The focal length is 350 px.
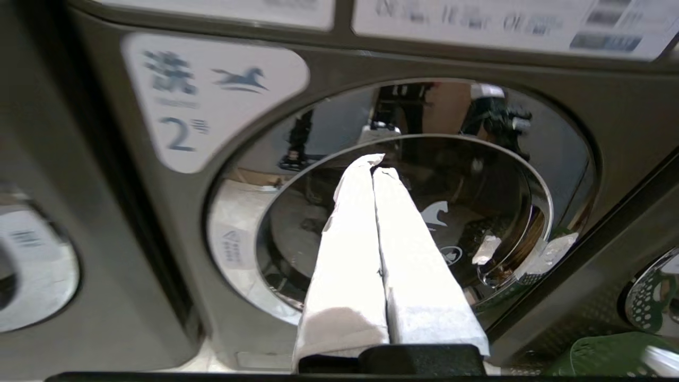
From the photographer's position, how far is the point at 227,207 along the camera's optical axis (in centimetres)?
42.6

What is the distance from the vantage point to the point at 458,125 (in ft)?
1.114

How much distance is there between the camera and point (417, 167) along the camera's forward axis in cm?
38.6

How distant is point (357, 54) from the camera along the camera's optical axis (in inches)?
11.29

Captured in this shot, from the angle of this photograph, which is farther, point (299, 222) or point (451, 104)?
point (299, 222)

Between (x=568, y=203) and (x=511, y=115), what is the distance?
18.1cm

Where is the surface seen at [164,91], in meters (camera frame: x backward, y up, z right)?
(-0.310, 0.097, -0.159)

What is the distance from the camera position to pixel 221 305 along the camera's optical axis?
1.962 ft

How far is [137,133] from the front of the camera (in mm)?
346

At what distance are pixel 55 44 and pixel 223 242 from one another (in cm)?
28.2

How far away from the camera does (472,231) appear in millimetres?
474

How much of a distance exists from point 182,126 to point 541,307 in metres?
0.731

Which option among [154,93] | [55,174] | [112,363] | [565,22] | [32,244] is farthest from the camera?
[112,363]

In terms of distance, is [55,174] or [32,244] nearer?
[55,174]

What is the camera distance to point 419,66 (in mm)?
293

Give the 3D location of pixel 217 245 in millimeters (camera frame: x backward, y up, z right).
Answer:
(-480, -66, -171)

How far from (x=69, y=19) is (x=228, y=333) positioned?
58.1 centimetres

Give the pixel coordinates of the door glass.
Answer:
[478,213]
